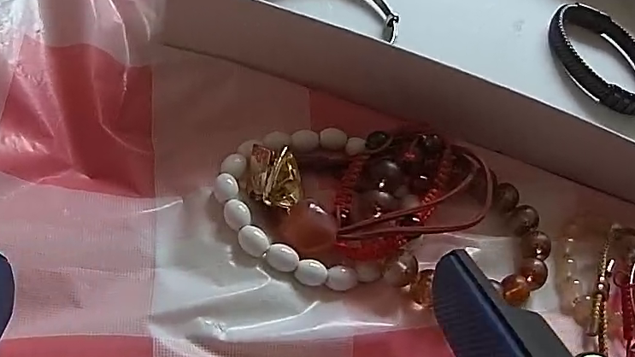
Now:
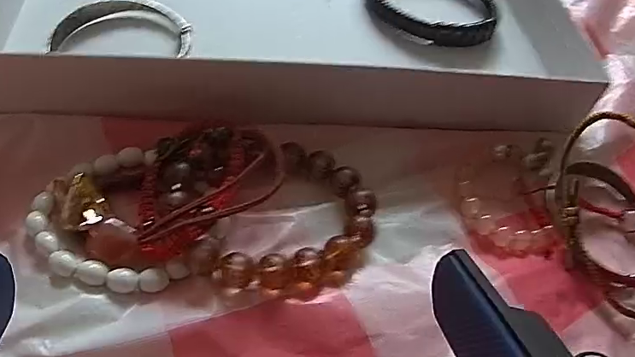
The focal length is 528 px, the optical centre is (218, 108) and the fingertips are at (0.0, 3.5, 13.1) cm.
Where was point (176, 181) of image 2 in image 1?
[381, 179]
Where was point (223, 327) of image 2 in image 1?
[402, 342]
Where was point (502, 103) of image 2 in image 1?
out of view
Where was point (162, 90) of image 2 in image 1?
[373, 77]
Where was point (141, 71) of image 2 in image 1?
[359, 50]
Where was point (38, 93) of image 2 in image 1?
[244, 41]
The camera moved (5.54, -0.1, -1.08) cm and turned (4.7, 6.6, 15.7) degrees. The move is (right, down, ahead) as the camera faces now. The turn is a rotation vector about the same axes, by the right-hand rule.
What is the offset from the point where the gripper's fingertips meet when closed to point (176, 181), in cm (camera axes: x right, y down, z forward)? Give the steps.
Same point in image 1: (381, 179)
Lens distortion: small
With the camera's turn undone = (381, 179) rotated by (-4.7, -6.6, -15.7) degrees = (337, 182)
Disparity in x = 337 - 176 = 161 px
Pixels from centre = 337 - 218 = 119 px
Depth = (focal length · move right - pixels from centre · move ahead) / disparity = (528 · 5.54 - 119 · (-1.08)) / 161 = (2925.12 - (-128.52)) / 161 = 3053.64 / 161 = 19.0 cm
Right of the camera = (x - centre x) · depth / focal length = (176 - 218) · 19.0 / 528 = -1.5 cm
Down from the camera = (y - centre y) · depth / focal length = (181 - 108) · 19.0 / 528 = 2.6 cm
Offset = (right, down, depth) - fingertips = (-1.5, 2.6, 19.0) - (0.0, 3.5, 13.1) = (-1.5, -0.9, 5.9) cm
Between the fingers? no
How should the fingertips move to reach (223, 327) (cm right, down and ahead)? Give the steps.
Same point in image 1: (402, 342)
Lens distortion: too large to triangulate
Depth by eye ≈ 15.1 cm
Right of the camera ≈ 0.1 cm
Down from the camera ≈ 6.7 cm
Offset = (right, down, depth) - fingertips = (0.1, 6.7, 15.1) - (0.0, 3.5, 13.1) = (0.1, 3.2, 2.0) cm
Between the fingers? no
